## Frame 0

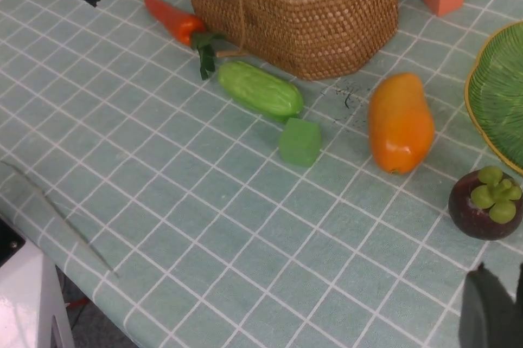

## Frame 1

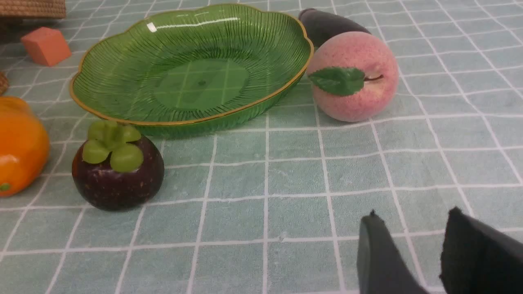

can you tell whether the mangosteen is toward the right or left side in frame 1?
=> Left
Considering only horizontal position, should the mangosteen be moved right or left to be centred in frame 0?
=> Left
